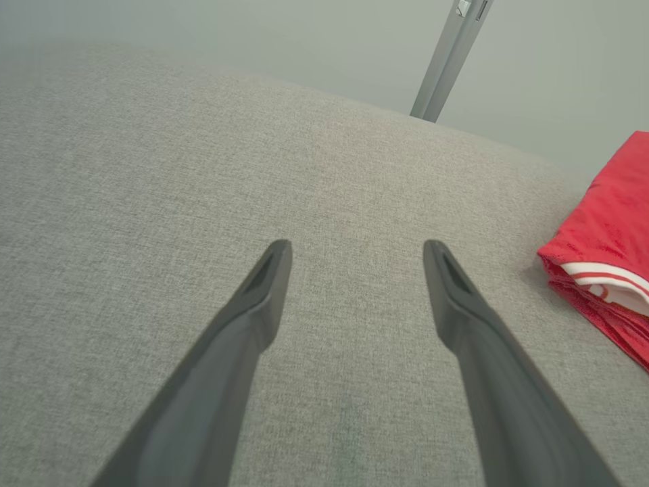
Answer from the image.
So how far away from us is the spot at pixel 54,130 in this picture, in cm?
23.4 centimeters.

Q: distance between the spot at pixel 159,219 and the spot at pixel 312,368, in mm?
124 millimeters.

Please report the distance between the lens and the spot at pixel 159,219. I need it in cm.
19.9 centimeters.

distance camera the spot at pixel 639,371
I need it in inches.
7.8 inches.

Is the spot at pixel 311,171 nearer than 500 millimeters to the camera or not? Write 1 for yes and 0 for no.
1

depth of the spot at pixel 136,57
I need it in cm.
34.4 centimeters.

